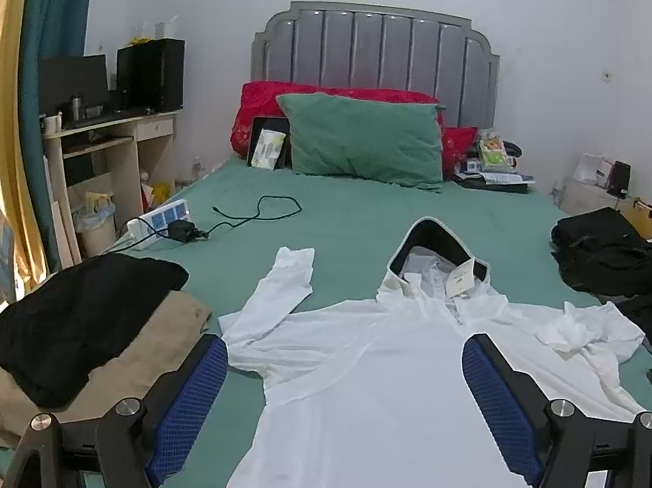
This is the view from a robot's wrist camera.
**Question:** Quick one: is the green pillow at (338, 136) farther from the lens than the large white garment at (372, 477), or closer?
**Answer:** farther

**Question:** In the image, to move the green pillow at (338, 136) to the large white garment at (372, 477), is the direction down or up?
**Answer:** down

